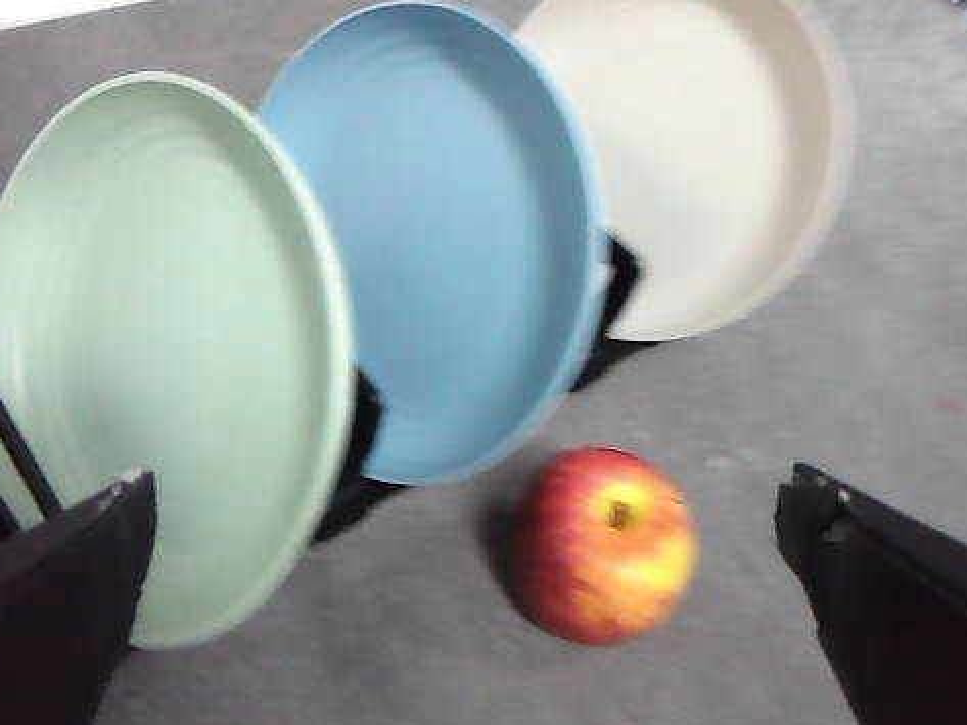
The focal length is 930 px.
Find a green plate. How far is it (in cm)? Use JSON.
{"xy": [160, 311], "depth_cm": 36.8}
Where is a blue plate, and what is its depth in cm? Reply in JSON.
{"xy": [442, 156], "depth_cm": 40.6}
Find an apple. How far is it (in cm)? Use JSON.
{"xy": [606, 554], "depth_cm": 35.8}
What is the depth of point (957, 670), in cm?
9.5
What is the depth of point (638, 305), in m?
0.484
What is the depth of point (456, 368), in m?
0.396
